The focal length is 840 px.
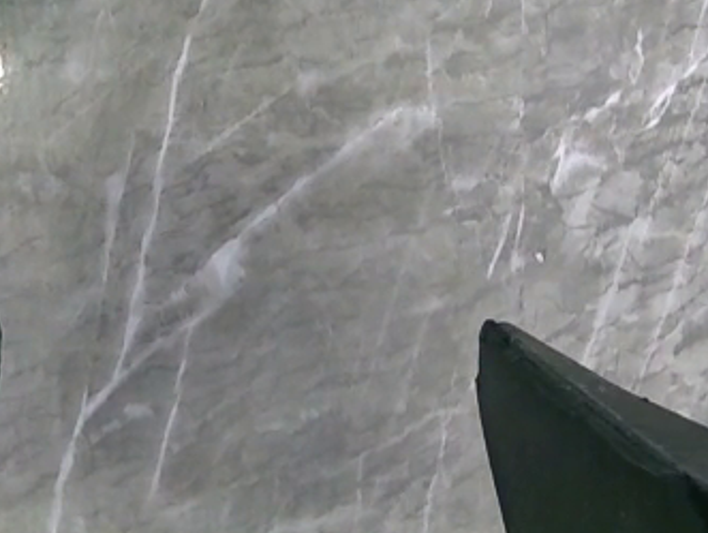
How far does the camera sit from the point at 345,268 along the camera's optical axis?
0.293 metres

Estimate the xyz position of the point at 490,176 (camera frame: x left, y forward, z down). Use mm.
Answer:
(-49, 310, -33)

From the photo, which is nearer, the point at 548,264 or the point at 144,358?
the point at 144,358

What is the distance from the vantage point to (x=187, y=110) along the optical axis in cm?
26.4

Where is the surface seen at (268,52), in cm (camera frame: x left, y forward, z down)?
(2.8, 27.2, -7.0)

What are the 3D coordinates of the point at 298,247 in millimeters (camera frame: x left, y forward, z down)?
(19, 285, -7)

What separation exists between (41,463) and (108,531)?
1.30 inches

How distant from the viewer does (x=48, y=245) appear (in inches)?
9.97

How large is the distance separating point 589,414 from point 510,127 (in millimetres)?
219

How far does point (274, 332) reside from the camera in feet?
0.939

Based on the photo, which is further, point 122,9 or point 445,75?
point 445,75

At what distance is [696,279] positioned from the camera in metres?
0.352

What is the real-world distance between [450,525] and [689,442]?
9.48 inches

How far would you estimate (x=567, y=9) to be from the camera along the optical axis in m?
0.313

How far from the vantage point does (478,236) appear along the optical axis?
0.311 m

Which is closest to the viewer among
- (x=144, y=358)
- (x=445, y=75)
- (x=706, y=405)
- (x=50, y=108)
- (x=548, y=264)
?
(x=50, y=108)

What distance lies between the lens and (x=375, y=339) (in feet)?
0.987

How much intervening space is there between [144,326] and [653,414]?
0.193 m

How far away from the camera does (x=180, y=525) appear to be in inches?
11.14

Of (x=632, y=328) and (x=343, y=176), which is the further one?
(x=632, y=328)

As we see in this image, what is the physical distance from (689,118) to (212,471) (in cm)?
22.7

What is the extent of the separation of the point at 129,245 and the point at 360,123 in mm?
89

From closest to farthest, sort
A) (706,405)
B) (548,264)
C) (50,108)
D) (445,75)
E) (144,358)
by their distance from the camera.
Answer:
(50,108) → (144,358) → (445,75) → (548,264) → (706,405)
